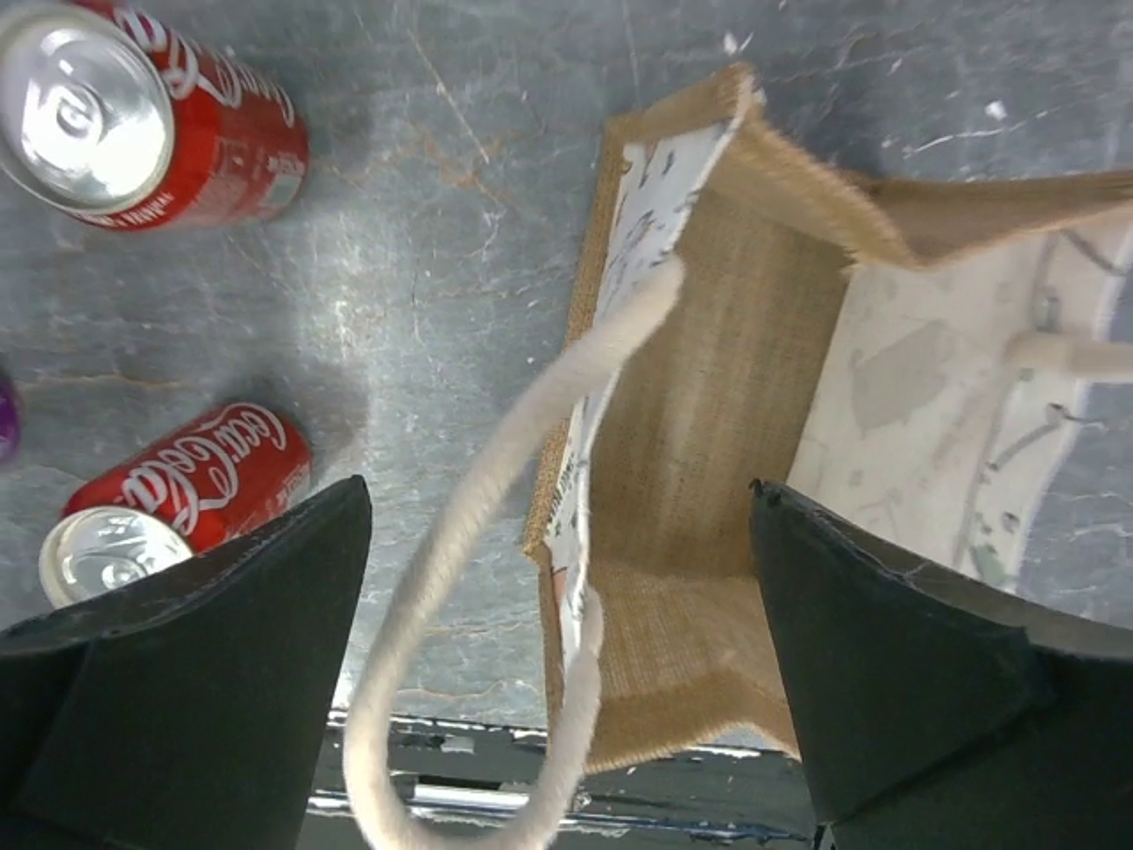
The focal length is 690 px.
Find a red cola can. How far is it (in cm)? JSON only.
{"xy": [231, 470], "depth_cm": 27.1}
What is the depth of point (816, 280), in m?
0.330
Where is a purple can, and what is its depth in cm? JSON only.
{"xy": [9, 411], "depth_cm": 32.3}
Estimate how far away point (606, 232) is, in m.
0.313
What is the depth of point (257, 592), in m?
0.095
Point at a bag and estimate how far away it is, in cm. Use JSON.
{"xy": [827, 353], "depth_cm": 34.2}
